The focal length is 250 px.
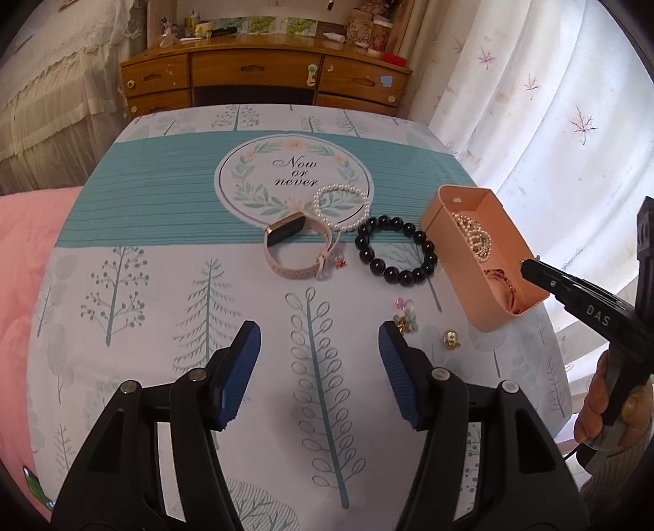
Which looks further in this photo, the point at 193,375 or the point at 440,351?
the point at 440,351

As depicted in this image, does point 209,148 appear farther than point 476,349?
Yes

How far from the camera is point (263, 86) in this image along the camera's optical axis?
0.781 metres

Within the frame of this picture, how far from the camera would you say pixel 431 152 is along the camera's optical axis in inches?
16.87

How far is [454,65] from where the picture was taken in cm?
49.8

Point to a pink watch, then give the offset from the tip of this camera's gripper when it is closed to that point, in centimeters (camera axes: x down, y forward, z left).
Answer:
(294, 272), offset (-2.2, 8.4, 2.1)

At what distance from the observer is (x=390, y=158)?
0.376m

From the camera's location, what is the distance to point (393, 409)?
169mm

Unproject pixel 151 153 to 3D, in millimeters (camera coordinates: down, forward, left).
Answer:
(-160, 299, 259)

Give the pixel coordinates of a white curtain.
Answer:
[531,123]

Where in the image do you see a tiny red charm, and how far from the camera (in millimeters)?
[341, 264], 239 millimeters

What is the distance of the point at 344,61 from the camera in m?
0.711

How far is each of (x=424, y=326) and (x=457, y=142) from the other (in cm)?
66.6

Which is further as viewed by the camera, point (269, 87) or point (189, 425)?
point (269, 87)

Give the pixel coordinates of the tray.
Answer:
(454, 266)

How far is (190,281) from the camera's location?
204mm

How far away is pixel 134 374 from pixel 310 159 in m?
0.329

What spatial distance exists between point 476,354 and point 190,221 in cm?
33.0

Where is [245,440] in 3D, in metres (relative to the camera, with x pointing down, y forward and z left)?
(0.133, 0.140, 0.054)

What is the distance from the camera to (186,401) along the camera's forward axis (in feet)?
0.198

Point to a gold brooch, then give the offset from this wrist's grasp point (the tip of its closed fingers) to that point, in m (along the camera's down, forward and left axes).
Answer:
(450, 339), offset (0.044, 0.077, -0.124)

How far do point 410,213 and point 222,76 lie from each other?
0.896 meters

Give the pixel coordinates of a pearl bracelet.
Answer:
[343,226]
